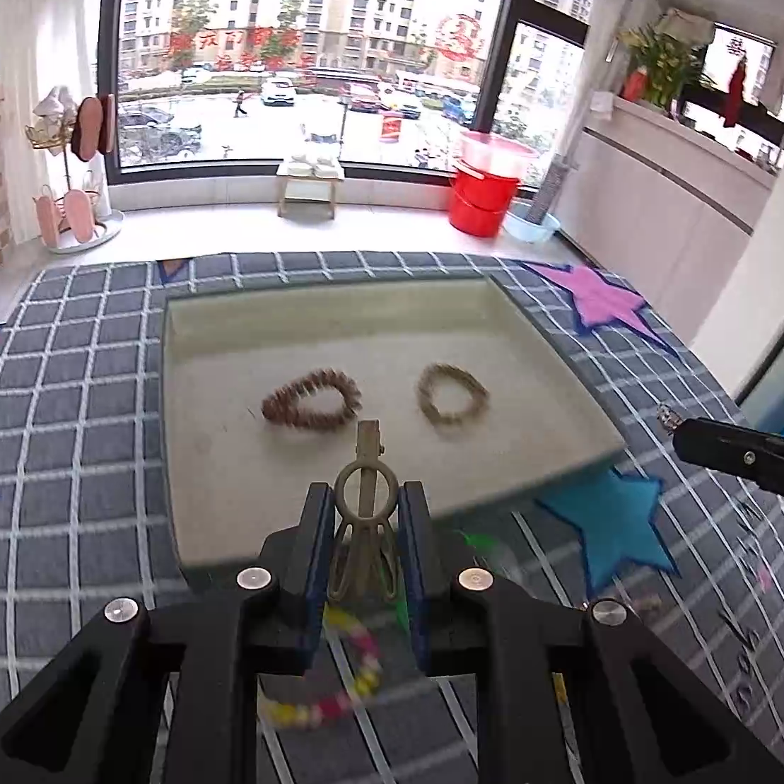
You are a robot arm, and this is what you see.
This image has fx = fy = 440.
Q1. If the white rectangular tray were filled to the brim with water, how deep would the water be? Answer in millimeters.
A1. 25 millimetres

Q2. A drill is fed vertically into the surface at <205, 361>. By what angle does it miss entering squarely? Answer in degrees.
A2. 0°

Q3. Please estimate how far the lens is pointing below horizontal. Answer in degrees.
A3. 44°

